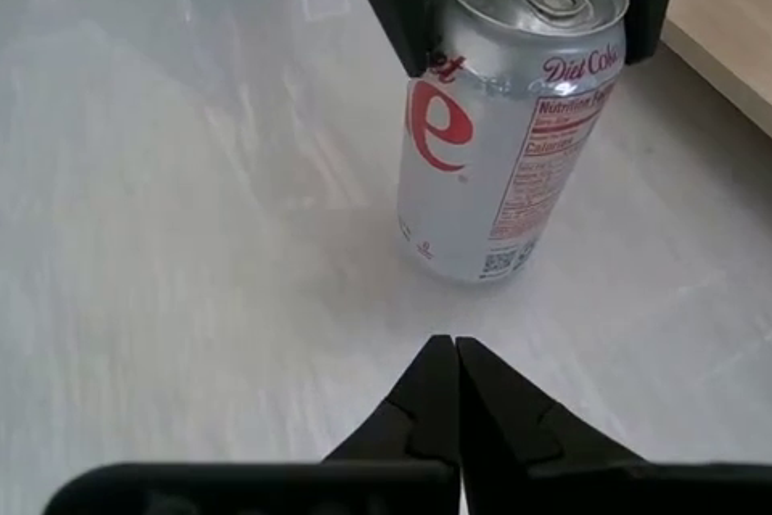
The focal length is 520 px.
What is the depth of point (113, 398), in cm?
20.3
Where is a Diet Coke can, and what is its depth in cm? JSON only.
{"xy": [510, 123], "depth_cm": 14.7}
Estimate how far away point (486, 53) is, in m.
0.14
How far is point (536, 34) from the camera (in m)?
0.13
